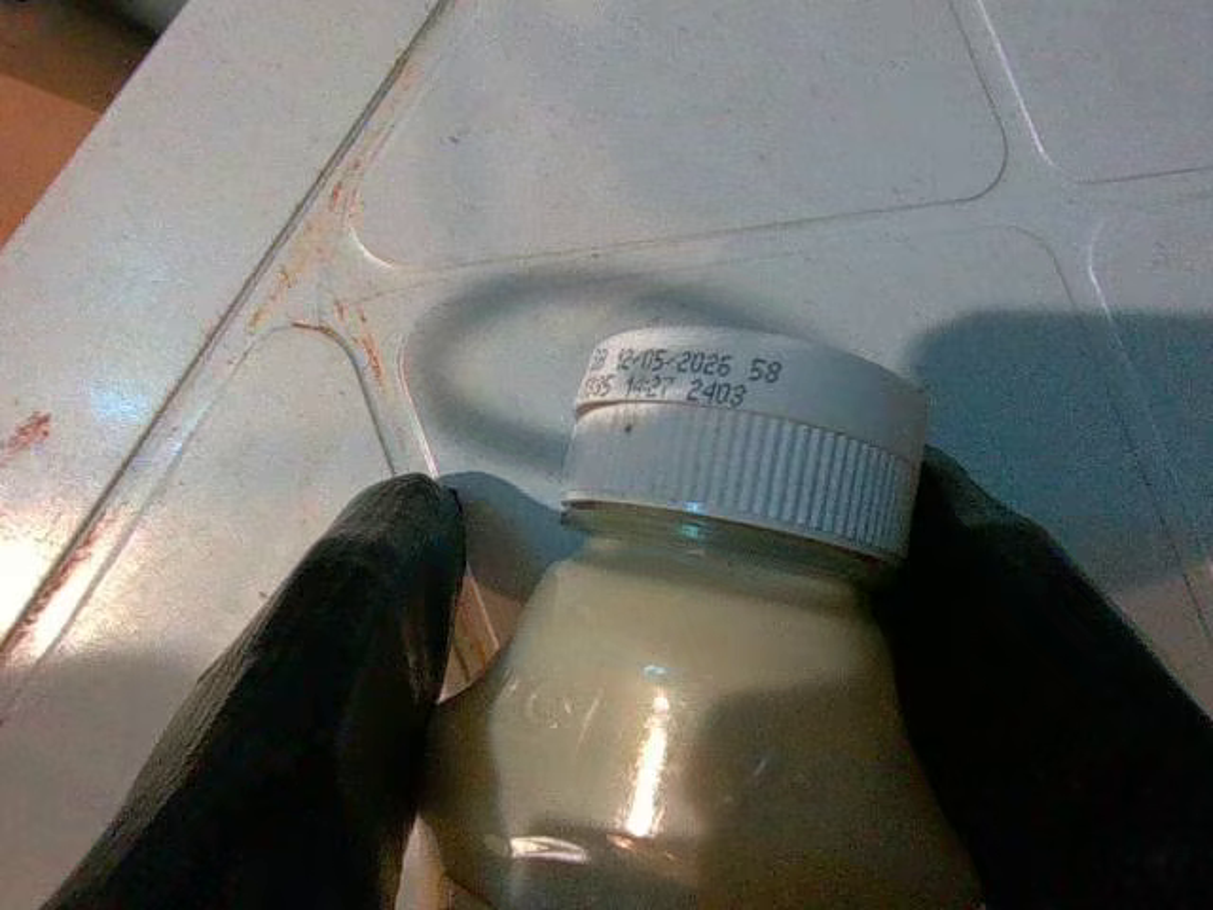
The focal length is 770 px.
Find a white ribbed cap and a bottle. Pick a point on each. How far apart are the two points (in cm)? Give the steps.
White ribbed cap: at (751, 427), depth ≈ 7.2 cm
Bottle: at (679, 738), depth ≈ 6.6 cm
Gap across the image ≈ 2.8 cm
Depth gap = 7.2 - 6.6 = 0.6 cm
Straight-line distance = sqrt(gap across the image^2 + depth gap^2) = sqrt(2.8^2 + 0.6^2) = 2.9 cm
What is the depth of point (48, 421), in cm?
10.1
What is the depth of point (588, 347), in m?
0.108
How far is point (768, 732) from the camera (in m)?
0.067
